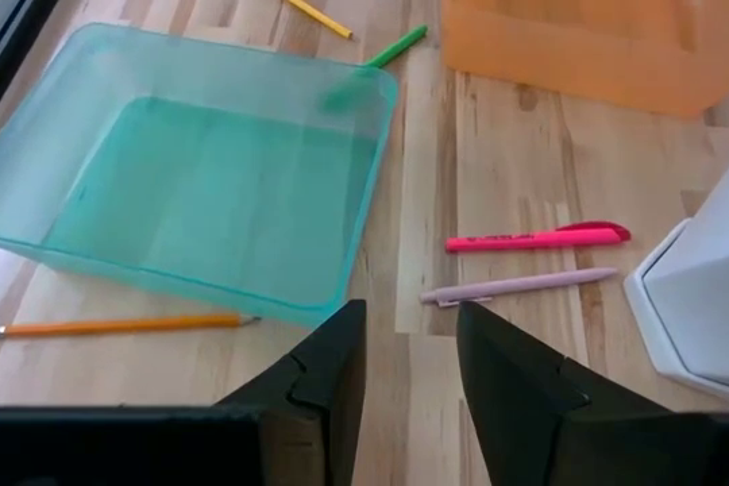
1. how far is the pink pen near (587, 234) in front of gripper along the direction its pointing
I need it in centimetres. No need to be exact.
roughly 21 centimetres
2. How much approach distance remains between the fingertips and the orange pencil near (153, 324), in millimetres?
roughly 167 millimetres
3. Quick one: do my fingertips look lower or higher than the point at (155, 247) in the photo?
lower
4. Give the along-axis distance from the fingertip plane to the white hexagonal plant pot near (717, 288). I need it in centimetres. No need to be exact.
roughly 10 centimetres
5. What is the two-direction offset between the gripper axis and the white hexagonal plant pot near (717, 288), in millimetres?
right by 161 millimetres and down by 39 millimetres
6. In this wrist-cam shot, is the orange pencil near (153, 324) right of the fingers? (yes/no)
no
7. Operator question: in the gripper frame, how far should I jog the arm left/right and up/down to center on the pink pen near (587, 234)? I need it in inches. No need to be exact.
right by 6 inches and down by 2 inches
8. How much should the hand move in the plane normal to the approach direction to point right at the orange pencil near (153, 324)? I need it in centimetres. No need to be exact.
left by 17 centimetres and down by 10 centimetres
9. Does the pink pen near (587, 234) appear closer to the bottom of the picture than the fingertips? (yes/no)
no
